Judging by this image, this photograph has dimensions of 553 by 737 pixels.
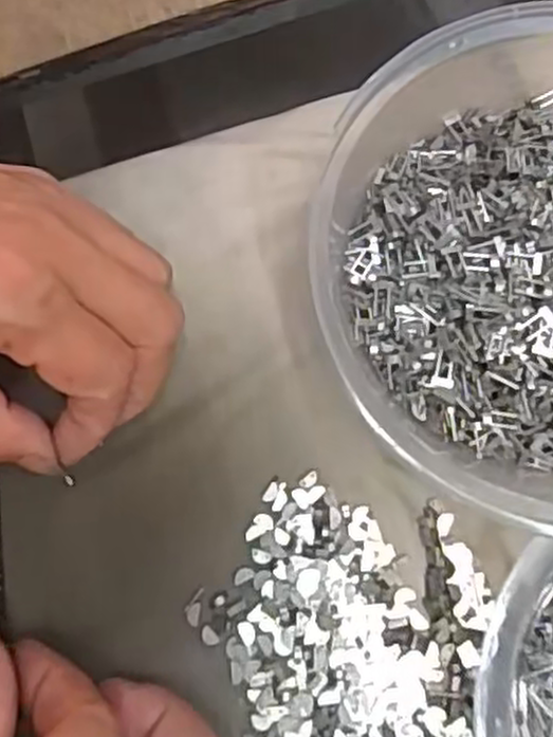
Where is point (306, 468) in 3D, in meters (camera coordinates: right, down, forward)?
(0.010, 0.029, 0.264)

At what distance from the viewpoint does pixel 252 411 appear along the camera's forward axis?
26.6cm

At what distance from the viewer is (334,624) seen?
0.259m

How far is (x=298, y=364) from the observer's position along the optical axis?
26.5 cm

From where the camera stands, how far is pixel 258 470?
265 mm

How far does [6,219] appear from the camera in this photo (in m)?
0.208

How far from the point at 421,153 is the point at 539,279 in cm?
5.4

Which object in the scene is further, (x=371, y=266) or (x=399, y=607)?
(x=399, y=607)

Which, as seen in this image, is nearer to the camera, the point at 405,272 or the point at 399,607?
the point at 405,272

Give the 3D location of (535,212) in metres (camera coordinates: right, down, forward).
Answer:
(0.075, -0.045, 0.216)

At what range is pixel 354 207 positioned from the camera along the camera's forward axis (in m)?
0.230

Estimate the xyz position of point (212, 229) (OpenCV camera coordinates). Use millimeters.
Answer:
(-23, -50, 273)

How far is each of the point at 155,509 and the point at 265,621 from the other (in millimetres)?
47

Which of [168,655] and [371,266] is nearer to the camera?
[371,266]

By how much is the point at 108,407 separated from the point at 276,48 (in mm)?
190

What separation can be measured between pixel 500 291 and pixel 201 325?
10.4 centimetres

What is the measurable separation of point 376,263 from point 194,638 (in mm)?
128

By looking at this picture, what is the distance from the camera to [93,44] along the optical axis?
0.256 metres

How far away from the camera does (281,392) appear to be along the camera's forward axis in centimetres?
26.6

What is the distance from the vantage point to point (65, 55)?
0.837ft

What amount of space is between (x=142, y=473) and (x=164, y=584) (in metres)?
0.033
